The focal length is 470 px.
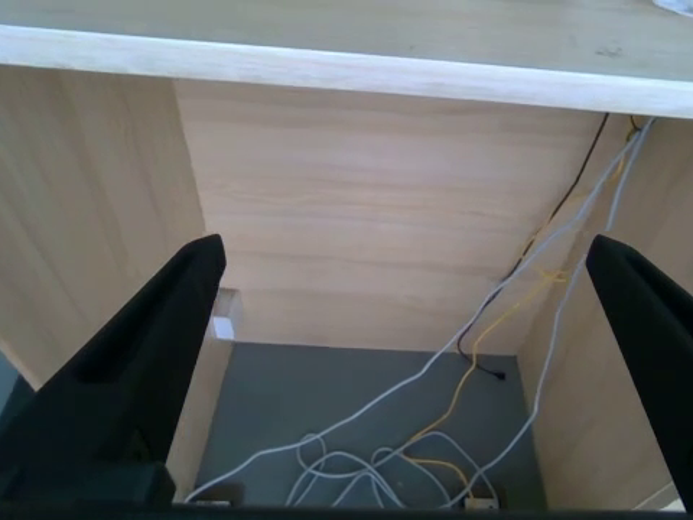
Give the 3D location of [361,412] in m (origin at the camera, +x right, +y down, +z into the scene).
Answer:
(0.037, 0.362, 1.108)

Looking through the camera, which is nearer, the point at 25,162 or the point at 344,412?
the point at 25,162

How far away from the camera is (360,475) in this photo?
1020mm

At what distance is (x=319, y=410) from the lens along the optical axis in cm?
111.0

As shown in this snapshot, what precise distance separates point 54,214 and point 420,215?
602 mm

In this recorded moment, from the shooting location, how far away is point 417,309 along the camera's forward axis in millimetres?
1103

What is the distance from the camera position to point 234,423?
109.0cm

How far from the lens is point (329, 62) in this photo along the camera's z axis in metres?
0.241

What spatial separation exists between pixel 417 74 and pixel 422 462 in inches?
38.48

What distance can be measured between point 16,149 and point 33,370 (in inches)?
8.26

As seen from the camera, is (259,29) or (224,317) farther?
(224,317)

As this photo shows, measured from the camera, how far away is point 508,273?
997 millimetres

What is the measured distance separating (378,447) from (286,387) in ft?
0.858

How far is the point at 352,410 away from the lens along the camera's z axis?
3.641 ft

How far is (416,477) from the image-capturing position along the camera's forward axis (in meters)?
1.019

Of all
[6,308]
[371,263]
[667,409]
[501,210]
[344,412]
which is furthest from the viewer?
[344,412]

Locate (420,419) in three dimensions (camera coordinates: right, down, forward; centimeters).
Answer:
(17.6, 37.8, 109.7)

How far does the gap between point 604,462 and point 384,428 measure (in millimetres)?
466

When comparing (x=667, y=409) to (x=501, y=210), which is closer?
(x=667, y=409)

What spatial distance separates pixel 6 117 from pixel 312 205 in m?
0.530

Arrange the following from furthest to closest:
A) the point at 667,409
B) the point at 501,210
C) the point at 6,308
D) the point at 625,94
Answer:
the point at 501,210
the point at 6,308
the point at 625,94
the point at 667,409

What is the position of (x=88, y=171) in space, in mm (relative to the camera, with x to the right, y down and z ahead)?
(-285, -98, 542)

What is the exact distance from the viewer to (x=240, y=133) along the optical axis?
0.801 m
